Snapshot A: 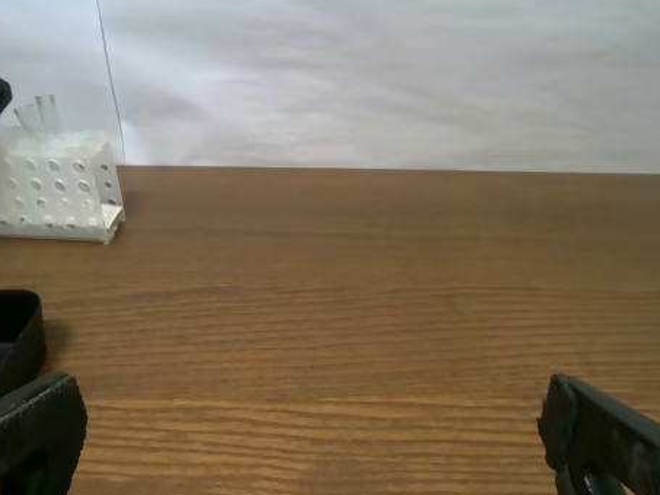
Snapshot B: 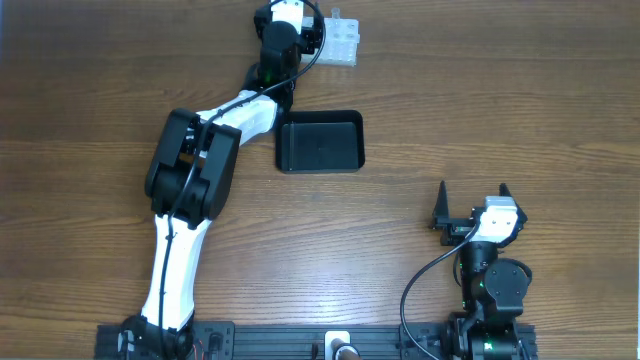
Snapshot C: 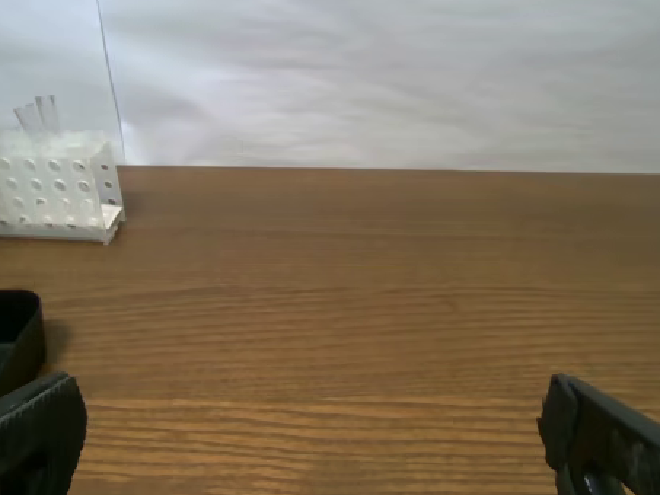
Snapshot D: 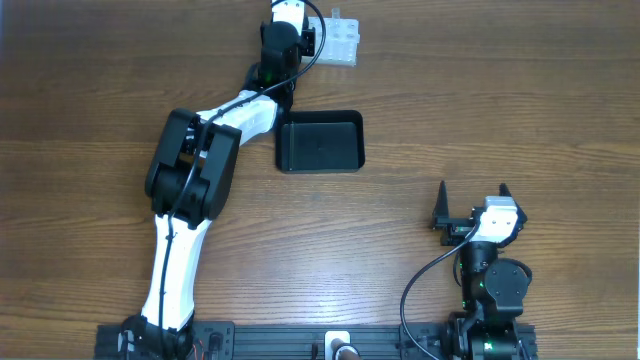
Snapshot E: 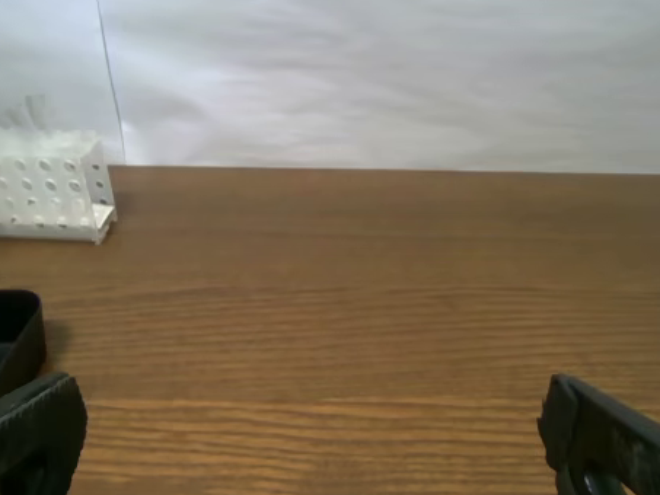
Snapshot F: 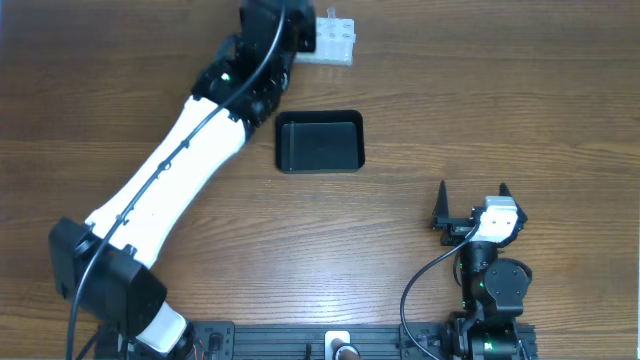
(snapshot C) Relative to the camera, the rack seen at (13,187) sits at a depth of 424 mm.
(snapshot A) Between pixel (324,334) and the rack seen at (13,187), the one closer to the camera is pixel (324,334).
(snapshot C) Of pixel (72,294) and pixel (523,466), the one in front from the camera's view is pixel (523,466).
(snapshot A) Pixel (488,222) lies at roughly 538 mm from the camera.
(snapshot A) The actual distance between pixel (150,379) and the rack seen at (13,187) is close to 246 mm.
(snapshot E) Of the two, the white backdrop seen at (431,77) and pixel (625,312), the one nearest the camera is pixel (625,312).
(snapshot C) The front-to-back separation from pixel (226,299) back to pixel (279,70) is 171 mm.
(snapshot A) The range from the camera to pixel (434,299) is 414 mm.
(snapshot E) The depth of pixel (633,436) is 75 mm.
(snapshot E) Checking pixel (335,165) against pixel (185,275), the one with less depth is pixel (185,275).
